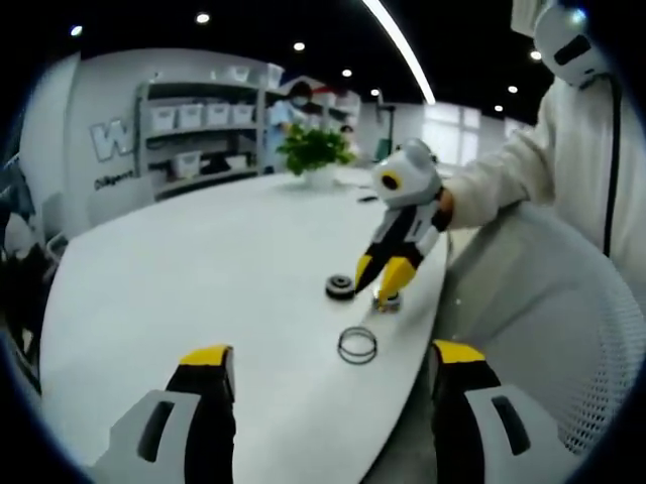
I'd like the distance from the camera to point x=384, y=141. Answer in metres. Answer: 1.954 metres
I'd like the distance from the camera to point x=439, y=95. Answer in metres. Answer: 3.578 metres
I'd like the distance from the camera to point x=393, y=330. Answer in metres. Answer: 0.244 metres
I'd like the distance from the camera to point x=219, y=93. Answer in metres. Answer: 1.827 metres
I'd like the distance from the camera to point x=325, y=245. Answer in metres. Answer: 0.448 metres
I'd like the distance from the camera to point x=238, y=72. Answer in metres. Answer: 1.708 metres
